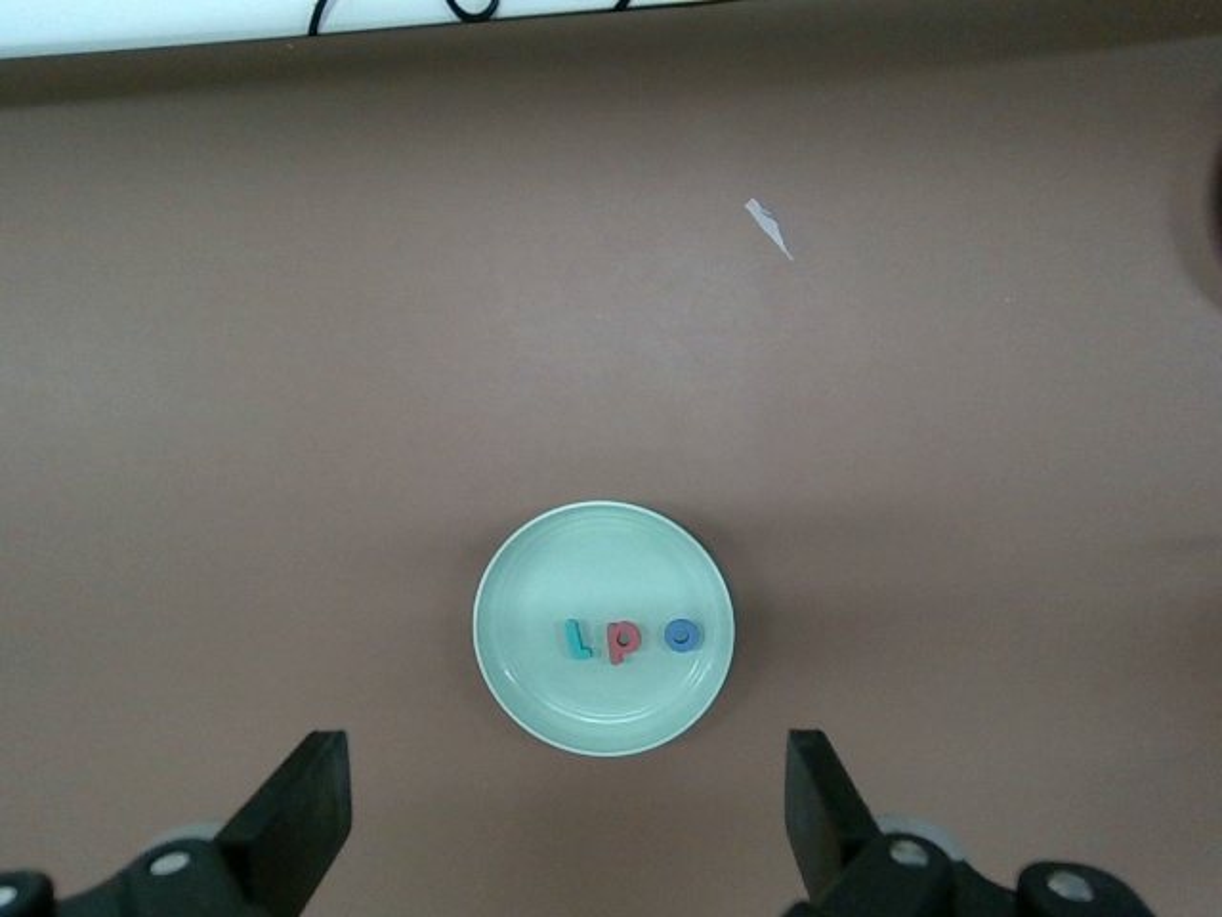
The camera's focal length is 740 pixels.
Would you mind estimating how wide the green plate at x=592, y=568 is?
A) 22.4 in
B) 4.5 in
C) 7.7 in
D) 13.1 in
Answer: C) 7.7 in
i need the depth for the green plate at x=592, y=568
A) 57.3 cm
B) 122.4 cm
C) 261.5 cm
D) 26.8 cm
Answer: A) 57.3 cm
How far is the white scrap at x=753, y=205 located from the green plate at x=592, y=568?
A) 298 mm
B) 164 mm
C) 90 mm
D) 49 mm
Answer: A) 298 mm
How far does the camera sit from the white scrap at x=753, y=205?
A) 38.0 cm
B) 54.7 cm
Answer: B) 54.7 cm
